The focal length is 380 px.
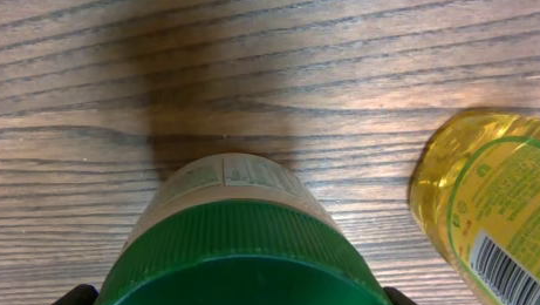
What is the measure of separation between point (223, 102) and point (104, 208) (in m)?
0.070

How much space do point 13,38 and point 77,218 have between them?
7.7 centimetres

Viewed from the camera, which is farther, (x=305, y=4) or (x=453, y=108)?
(x=453, y=108)

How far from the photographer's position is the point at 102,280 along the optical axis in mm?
174

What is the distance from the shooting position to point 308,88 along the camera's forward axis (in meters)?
0.149

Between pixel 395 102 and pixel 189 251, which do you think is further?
pixel 395 102

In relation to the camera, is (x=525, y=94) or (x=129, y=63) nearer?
(x=129, y=63)

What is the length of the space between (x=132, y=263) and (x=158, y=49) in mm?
91

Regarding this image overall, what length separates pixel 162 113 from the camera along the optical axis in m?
0.146

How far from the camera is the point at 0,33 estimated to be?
0.417 feet

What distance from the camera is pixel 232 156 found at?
144mm

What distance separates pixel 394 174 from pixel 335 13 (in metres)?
0.071

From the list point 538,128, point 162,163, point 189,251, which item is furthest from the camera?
point 162,163

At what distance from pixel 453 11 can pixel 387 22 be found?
0.024 metres

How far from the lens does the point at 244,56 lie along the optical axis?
141mm

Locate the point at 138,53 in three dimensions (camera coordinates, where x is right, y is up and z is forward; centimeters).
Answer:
(-4.8, 3.6, 13.6)

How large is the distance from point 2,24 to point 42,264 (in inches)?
4.21

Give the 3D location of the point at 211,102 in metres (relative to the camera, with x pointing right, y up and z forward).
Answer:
(-0.023, 0.019, 0.146)

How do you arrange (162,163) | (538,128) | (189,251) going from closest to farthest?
1. (189,251)
2. (538,128)
3. (162,163)

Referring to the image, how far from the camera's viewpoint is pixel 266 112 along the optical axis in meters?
0.150

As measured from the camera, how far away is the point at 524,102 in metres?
0.161

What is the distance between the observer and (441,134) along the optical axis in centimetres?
16.2

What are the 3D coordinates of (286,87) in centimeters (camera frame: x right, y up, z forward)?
(0.6, 2.5, 14.8)
